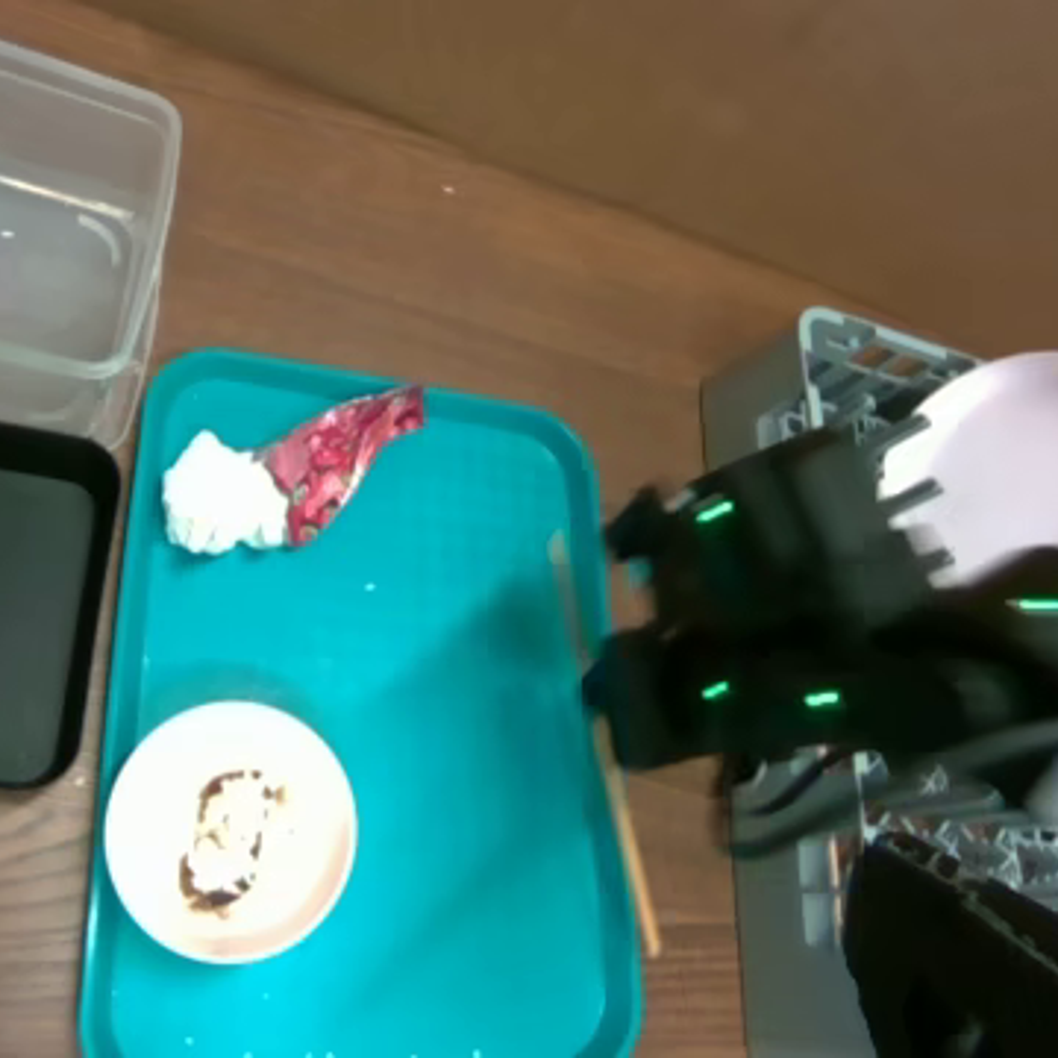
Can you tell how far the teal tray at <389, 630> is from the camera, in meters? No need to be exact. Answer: ~0.57 m
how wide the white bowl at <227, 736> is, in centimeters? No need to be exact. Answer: ~12 cm
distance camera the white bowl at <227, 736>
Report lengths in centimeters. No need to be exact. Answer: ~48 cm
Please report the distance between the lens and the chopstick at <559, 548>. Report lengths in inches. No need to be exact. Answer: ~25 in
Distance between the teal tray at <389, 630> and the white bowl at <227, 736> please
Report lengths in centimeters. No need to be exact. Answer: ~13 cm
